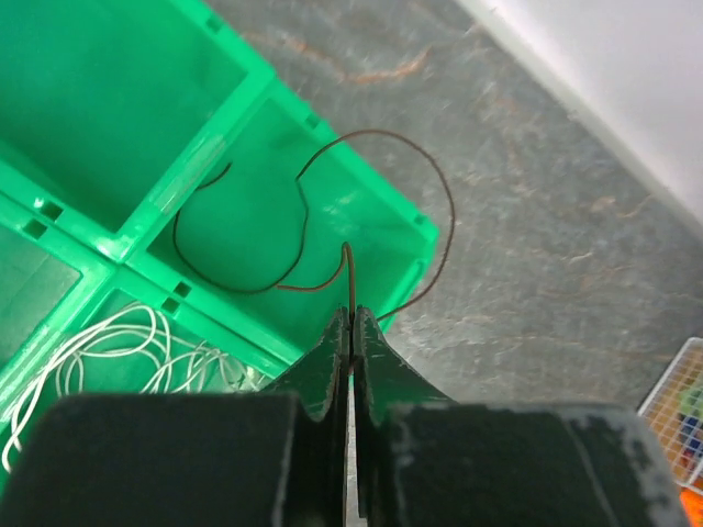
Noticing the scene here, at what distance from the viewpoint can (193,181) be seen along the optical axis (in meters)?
0.204

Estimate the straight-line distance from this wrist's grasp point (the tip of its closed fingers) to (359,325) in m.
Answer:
0.022

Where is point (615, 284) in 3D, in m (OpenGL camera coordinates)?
(0.296, -0.023, -0.492)

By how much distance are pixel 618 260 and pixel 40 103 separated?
0.547 meters

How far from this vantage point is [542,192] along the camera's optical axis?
424 mm

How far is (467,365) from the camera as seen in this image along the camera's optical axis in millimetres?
405

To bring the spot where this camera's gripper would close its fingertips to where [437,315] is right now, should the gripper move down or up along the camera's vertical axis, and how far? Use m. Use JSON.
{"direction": "down", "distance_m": 0.026}

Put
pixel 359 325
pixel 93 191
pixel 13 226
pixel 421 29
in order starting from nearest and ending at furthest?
1. pixel 359 325
2. pixel 13 226
3. pixel 93 191
4. pixel 421 29

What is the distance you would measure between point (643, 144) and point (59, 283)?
55.9 centimetres

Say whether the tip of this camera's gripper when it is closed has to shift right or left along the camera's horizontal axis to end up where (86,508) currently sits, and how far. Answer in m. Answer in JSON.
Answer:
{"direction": "left", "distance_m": 0.016}

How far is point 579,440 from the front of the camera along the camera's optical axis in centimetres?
3.2

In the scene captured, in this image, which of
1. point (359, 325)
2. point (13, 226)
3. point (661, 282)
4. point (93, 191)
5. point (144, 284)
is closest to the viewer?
point (359, 325)

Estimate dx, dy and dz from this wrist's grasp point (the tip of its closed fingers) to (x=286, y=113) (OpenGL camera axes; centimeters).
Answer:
(-3.6, 10.0, -7.9)

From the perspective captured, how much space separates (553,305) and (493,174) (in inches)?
6.27

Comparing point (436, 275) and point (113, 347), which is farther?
point (436, 275)

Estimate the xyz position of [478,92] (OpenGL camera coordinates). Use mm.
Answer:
(105, 151, -377)

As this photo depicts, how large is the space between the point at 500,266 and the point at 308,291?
19.4 centimetres

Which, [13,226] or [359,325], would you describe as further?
[13,226]

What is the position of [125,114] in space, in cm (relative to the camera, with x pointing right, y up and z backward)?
(-14.0, 9.0, -25.7)

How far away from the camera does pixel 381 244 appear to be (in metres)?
0.330

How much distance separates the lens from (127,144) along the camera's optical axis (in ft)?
0.852

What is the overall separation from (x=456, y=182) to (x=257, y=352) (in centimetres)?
23.4

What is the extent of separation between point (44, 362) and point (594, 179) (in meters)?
0.493

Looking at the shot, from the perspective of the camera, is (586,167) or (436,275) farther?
(586,167)

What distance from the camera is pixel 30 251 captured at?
0.243 metres

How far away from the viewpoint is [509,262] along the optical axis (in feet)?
1.358

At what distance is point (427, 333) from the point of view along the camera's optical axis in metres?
0.380
